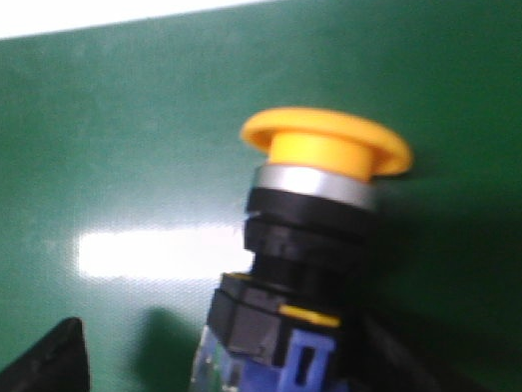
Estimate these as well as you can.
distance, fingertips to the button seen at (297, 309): 31 mm
